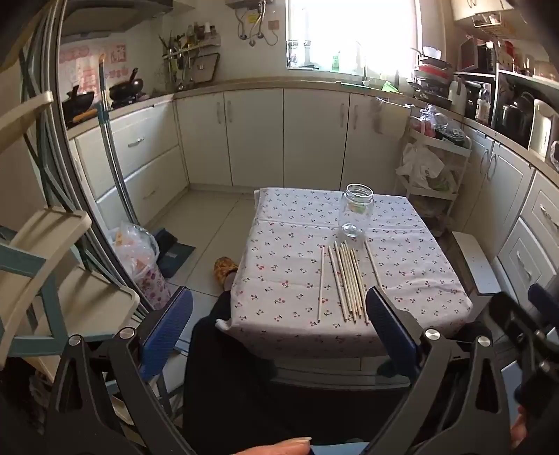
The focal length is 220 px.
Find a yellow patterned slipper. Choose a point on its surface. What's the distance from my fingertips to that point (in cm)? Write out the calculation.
Where the fingertips would meet: at (277, 283), depth ≈ 13.1 cm
Yellow patterned slipper: at (224, 266), depth ≈ 91.8 cm
Forward = object depth - fingertip depth = 91.8 - 13.1 = 78.7 cm
Right of the fingertips ≈ -23.7 cm
Down from the fingertips ≈ 13.4 cm
Straight-line distance = √(forward² + right² + down²) = √(78.7² + (-23.7)² + 13.4²) = 83.3 cm
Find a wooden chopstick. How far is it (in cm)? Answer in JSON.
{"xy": [340, 294], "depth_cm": 38.7}
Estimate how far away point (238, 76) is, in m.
1.442
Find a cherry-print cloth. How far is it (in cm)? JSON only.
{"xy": [274, 293], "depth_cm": 39.6}
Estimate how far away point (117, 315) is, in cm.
25.9
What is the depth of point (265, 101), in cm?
110.2
